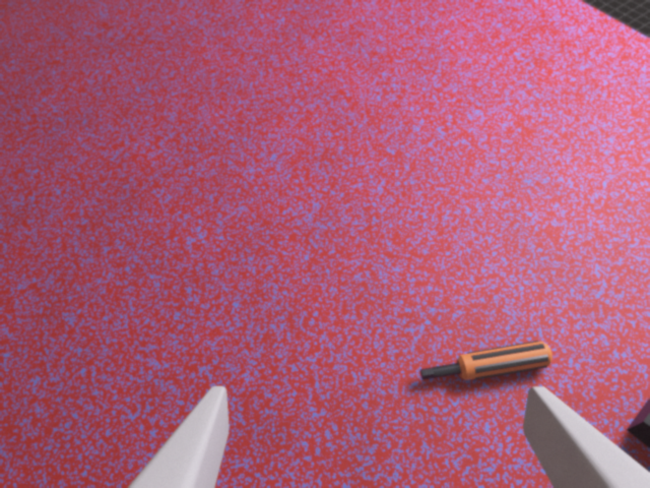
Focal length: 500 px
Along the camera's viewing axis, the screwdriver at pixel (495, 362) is 402 mm out.
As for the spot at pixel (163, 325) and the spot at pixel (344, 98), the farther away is the spot at pixel (344, 98).
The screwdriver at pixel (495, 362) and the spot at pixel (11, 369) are 422 mm apart.
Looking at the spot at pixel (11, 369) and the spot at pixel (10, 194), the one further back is the spot at pixel (10, 194).
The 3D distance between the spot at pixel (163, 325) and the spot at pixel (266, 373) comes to 110 mm.
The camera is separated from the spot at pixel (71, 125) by 613 mm.
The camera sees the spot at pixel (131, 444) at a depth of 410 mm.
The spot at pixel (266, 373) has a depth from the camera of 433 mm.
